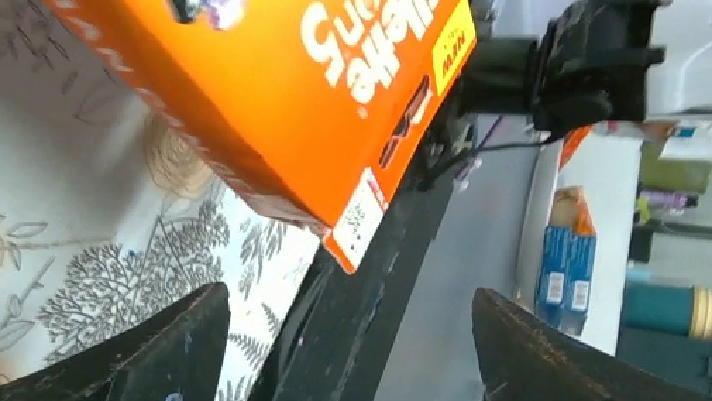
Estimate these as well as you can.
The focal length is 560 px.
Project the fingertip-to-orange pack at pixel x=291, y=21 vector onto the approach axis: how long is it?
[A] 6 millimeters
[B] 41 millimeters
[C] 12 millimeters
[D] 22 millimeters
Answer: D
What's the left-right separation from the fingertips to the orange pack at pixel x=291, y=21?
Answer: Left 12 millimeters
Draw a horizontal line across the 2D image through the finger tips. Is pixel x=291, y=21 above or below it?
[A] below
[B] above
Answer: B
